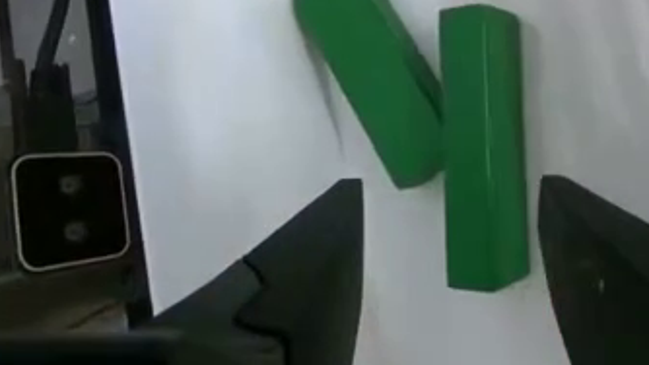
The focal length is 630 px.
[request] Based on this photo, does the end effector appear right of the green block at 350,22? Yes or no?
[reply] yes
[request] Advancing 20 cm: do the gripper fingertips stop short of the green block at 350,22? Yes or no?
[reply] no
